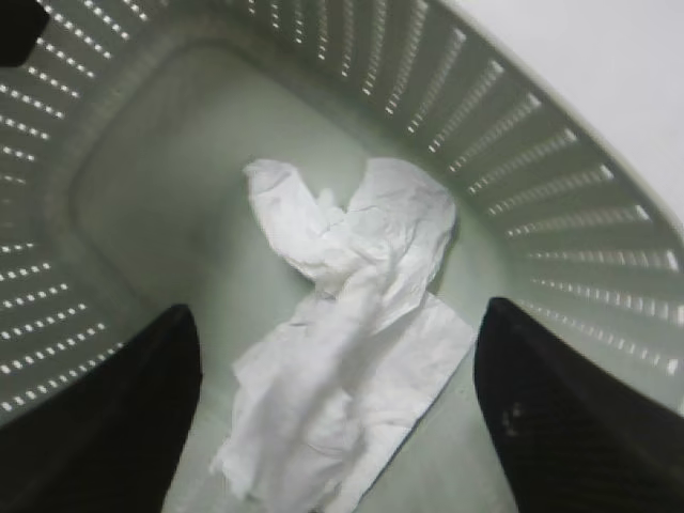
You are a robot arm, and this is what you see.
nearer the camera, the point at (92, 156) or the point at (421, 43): point at (421, 43)
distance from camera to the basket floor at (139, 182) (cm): 26.7
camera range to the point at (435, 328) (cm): 22.5
